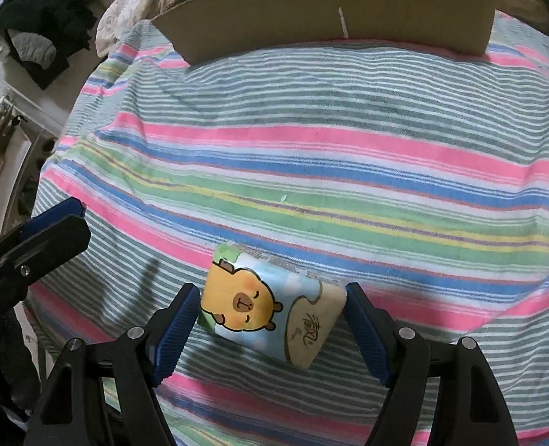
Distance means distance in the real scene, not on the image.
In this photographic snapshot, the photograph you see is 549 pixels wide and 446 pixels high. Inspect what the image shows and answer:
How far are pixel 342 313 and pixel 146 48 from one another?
42.9 cm

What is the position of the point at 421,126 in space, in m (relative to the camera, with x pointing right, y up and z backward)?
(0.075, 0.049, -0.094)

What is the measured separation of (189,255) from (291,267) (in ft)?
0.198

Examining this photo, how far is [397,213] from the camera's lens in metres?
0.100

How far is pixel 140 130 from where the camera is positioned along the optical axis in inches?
6.30

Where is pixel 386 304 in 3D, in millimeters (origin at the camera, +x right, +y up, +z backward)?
(51, -37, -94)

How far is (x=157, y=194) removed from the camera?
0.145 metres

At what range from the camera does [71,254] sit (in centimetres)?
7.8

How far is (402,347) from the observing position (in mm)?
64

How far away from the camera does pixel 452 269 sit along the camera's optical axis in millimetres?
84

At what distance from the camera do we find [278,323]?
9.1 cm

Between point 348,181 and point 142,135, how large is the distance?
161 millimetres

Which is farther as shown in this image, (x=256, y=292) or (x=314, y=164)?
(x=314, y=164)

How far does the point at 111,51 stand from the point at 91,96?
0.386m

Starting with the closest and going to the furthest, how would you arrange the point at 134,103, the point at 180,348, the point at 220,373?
the point at 180,348, the point at 220,373, the point at 134,103

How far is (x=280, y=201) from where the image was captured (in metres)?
0.121

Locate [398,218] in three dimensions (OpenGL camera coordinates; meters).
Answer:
(0.059, 0.002, -0.100)

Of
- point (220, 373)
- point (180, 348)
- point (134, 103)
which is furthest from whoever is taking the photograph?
point (134, 103)

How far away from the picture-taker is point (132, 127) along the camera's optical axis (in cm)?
15.7

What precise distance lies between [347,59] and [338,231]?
10.4 cm

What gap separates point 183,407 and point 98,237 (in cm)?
13.0

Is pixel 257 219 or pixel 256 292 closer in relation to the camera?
pixel 256 292
